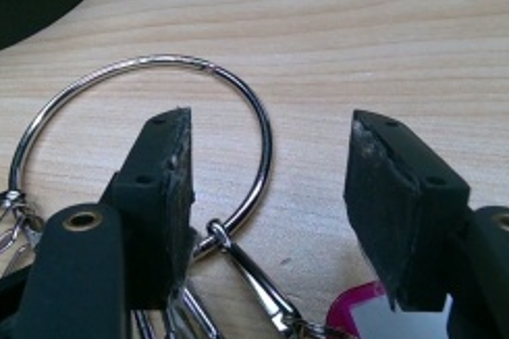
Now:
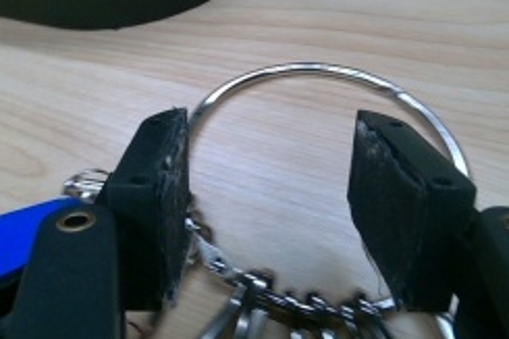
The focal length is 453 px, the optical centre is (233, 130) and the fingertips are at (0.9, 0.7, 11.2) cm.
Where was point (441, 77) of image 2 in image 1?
[257, 49]
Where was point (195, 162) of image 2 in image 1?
[37, 164]
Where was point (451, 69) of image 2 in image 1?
[266, 40]
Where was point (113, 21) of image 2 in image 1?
out of view
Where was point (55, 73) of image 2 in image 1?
out of view
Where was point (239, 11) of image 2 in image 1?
[85, 24]
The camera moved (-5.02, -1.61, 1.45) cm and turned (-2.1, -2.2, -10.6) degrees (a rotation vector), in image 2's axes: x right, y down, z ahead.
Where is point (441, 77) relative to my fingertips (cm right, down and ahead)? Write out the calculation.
In image 1: (257, 49)
Lens distortion: small
Corrected for the turn = (257, 49) rotated by (2.1, 2.2, 10.6) degrees = (291, 39)
Parallax in x = 291 − 441 = -150 px
Pixels from centre = 291 − 233 = 58 px
Depth = (focal length × move right − pixels from centre × move ahead) / parallax = (453 × (-5.02) − 58 × 1.45) / (-150) = (-2274.06 − 84.1) / (-150) = -2358.16 / (-150) = 15.7 cm
Right of the camera = (x − centre x) × depth / focal length = (441 − 233) × 15.7 / 453 = 7.2 cm
Down from the camera = (y − centre y) × depth / focal length = (77 − 130) × 15.7 / 453 = -1.8 cm
Offset = (right, down, depth) − fingertips = (7.2, -1.8, 15.7) − (0.9, 0.7, 11.2) = (6.3, -2.5, 4.5) cm
Is that point where the fingertips would close? no
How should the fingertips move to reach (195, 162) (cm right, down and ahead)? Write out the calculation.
In image 1: (37, 164)
Lens distortion: small
Corrected for the turn = (37, 164) rotated by (2.1, 2.2, 10.6) degrees = (56, 113)
Parallax in x = 56 − 195 = -139 px
Pixels from centre = 56 − 233 = -177 px
Depth = (focal length × move right − pixels from centre × move ahead) / parallax = (453 × (-5.02) − (-177) × 1.45) / (-139) = (-2274.06 − (-256.65)) / (-139) = -2017.41 / (-139) = 14.5 cm
Right of the camera = (x − centre x) × depth / focal length = (195 − 233) × 14.5 / 453 = -1.2 cm
Down from the camera = (y − centre y) × depth / focal length = (162 − 130) × 14.5 / 453 = 1.0 cm
Offset = (right, down, depth) − fingertips = (-1.2, 1.0, 14.5) − (0.9, 0.7, 11.2) = (-2.1, 0.3, 3.3) cm
Is that point where the fingertips would close? no
